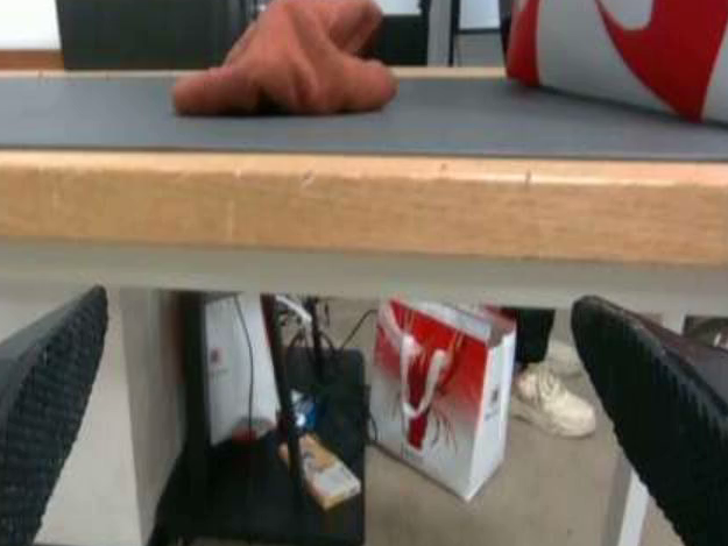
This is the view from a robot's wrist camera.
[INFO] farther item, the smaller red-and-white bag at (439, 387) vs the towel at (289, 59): The smaller red-and-white bag
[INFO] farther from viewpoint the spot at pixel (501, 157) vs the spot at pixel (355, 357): The spot at pixel (355, 357)
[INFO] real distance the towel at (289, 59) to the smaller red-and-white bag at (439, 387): 42.9 inches
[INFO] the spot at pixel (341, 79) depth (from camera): 11.9 inches
